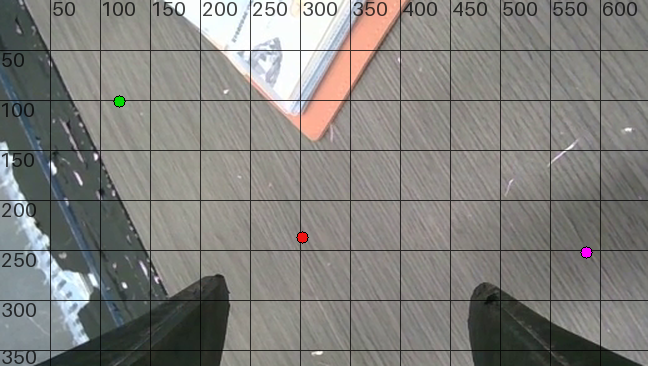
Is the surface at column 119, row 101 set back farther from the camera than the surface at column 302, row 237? yep
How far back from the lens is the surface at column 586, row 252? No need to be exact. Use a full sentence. Looking through the camera, the surface at column 586, row 252 is about 21 centimetres away.
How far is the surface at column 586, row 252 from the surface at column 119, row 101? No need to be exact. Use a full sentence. In the real scene, the surface at column 586, row 252 and the surface at column 119, row 101 are separated by 31 centimetres, point to point.
